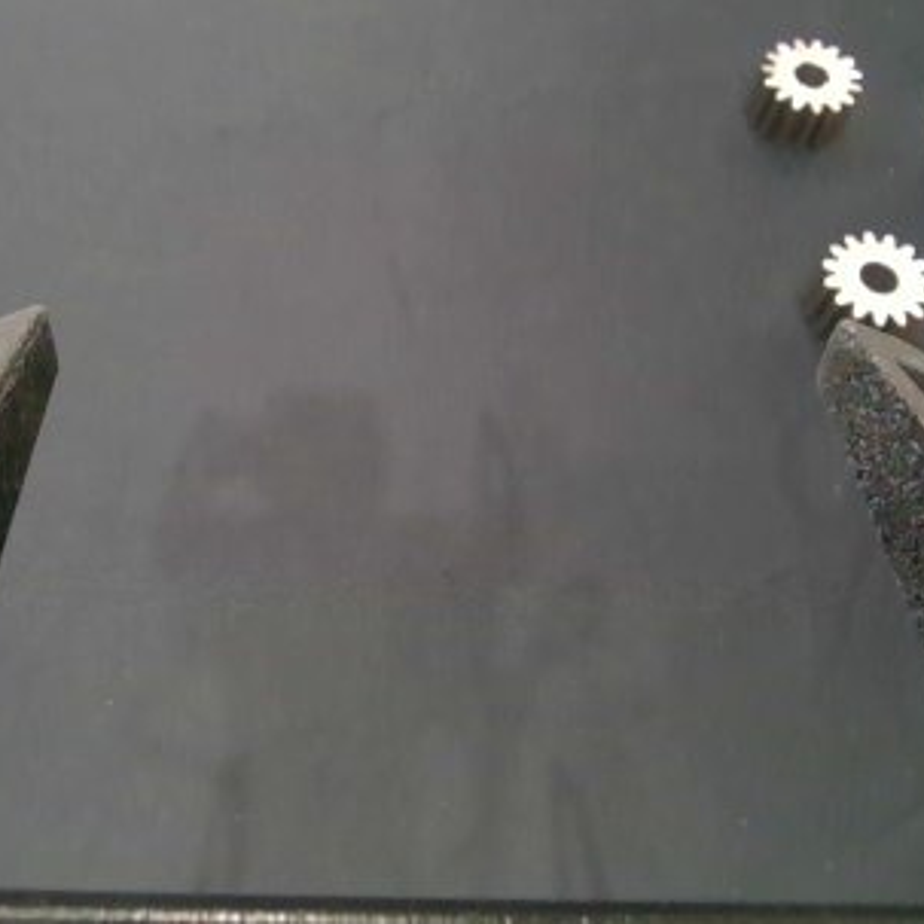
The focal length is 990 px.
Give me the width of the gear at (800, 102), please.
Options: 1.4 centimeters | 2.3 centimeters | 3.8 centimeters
3.8 centimeters
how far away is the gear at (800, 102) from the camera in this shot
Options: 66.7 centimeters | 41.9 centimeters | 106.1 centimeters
41.9 centimeters
